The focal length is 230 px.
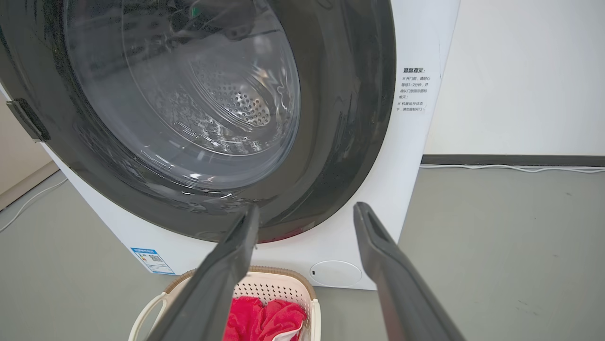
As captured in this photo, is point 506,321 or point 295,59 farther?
point 506,321

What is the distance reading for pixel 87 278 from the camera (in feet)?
2.186

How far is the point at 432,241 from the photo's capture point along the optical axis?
63.5 centimetres

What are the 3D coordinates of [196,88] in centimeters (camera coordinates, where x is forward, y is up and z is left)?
(34.7, 15.3, 15.9)

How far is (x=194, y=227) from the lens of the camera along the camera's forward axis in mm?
431

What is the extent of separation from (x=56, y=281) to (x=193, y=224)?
2.068 feet

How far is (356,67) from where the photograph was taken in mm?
234

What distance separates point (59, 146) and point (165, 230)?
22.6cm

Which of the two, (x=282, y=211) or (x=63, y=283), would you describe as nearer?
(x=282, y=211)

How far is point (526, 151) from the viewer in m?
0.851

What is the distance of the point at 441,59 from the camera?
24.9 centimetres

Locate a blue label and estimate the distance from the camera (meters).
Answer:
[151, 259], 0.569 meters

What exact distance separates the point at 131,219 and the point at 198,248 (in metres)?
0.148

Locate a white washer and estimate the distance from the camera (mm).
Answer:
(411, 157), 322 mm

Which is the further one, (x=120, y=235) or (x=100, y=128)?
(x=120, y=235)

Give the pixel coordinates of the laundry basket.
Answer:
[274, 288]

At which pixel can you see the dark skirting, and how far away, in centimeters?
(510, 159), 86.3 centimeters

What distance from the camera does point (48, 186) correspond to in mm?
1063

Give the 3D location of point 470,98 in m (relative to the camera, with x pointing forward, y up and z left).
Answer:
(0.771, 0.309, -0.567)

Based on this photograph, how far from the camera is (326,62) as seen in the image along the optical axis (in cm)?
24.0

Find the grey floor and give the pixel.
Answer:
(496, 246)

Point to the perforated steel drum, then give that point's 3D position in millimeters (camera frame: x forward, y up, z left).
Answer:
(236, 103), at (352, 131, 100)

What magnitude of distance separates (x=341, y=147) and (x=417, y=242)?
18.94 inches
